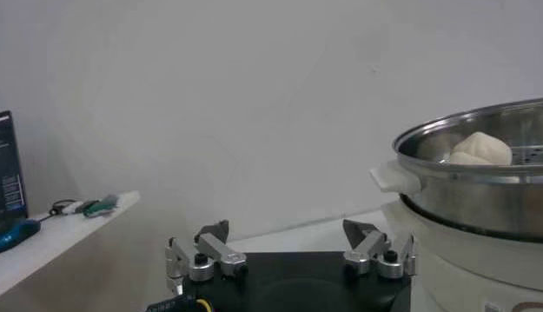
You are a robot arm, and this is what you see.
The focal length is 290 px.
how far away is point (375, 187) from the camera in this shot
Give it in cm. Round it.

roughly 69 cm

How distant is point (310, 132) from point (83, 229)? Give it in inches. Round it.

roughly 19 in

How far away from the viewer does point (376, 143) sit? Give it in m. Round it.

roughly 0.67 m

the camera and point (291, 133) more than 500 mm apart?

yes

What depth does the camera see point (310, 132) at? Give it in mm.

roughly 663 mm

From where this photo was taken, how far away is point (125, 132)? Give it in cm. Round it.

roughly 67 cm

